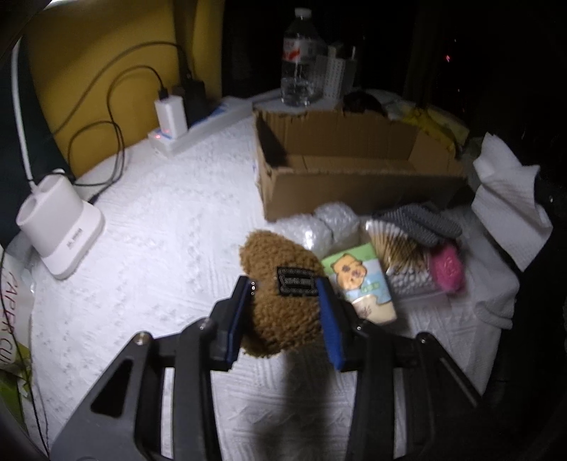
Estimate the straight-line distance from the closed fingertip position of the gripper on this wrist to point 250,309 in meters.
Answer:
0.033

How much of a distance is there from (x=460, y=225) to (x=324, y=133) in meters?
0.241

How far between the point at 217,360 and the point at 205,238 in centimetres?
14.8

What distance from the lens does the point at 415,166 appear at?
0.985ft

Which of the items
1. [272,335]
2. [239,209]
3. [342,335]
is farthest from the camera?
[239,209]

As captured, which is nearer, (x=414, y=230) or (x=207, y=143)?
(x=414, y=230)

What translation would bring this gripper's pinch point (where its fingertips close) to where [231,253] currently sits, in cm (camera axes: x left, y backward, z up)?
(4.6, -6.2, 1.3)

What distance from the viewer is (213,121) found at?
0.307 meters

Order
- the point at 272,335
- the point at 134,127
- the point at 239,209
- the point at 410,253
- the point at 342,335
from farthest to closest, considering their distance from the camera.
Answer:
the point at 134,127
the point at 239,209
the point at 410,253
the point at 272,335
the point at 342,335

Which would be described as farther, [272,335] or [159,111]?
[159,111]

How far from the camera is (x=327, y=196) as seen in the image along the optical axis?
19.2 cm

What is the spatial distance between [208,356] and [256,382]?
0.090m

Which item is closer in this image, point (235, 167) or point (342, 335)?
point (342, 335)

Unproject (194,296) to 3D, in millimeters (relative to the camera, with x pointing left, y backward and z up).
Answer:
(72, -163, -56)

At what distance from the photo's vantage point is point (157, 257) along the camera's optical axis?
180 mm

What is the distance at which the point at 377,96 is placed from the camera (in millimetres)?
447

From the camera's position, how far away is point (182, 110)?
24.7 centimetres

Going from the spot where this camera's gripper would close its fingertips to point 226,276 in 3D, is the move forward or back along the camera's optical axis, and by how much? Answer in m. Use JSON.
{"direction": "forward", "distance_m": 0.047}

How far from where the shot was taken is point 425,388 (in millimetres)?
44

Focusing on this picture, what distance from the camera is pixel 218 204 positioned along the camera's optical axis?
0.743ft

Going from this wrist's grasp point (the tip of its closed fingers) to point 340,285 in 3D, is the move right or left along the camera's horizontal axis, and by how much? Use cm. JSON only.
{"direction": "right", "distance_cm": 4.3}

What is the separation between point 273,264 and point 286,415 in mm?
114

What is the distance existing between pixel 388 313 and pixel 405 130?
0.284 metres

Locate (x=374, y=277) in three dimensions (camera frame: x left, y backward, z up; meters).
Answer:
(-0.067, -0.145, -0.035)

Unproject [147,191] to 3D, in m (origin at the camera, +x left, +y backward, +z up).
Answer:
(0.167, -0.231, 0.046)

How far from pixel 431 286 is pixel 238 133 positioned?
13.16 inches

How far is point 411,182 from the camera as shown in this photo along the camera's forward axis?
18.7 cm
